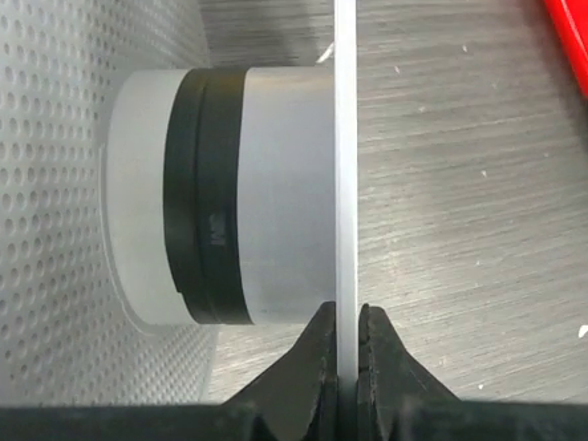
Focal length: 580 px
I need the actual distance from pixel <8, 132> to pixel <303, 255>, not the on-screen one. [mm] No need to be exact. Number only.
73
what is distance of pixel <303, 255> to the camera
[mm] No need to be exact. Number only.
155
Which one is closer up, pixel <283, 106> or pixel <3, 117>?
pixel <3, 117>
Estimate the distance between the camera and pixel <380, 283>. [mm] No need to be exact. Number only.
318
At what distance from the camera does pixel <100, 335> appear (mm)? No need to be exact. Number only.
155
What depth does the camera see pixel <8, 132> at (mm)? No need to be exact. Number only.
123
Give me the range from the camera to pixel <453, 316>. [mm] No need to be exact. Number only.
331
